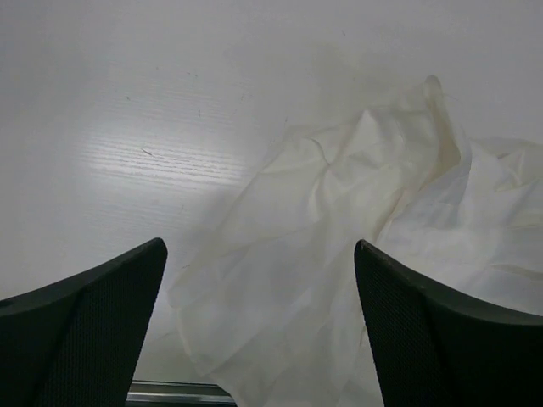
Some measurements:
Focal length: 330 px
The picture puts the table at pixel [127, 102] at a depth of 0.339 meters.
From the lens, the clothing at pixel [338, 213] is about 0.379 meters away.
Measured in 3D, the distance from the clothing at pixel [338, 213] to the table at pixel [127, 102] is 0.255 meters.
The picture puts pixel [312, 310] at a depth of 0.380 meters.
